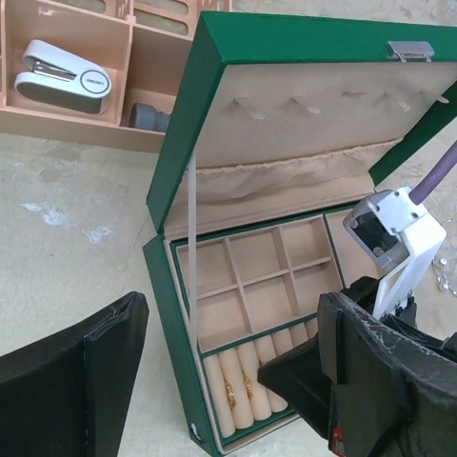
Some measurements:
gripper approach offset of the box latch	13.2 centimetres
left/right shift for the white stapler at pixel (67, 83)	left by 13.5 centimetres
the box latch lateral offset from the fingertips	right by 8.5 centimetres
TCP to the white stapler at pixel (67, 83) along tool axis	20.4 centimetres
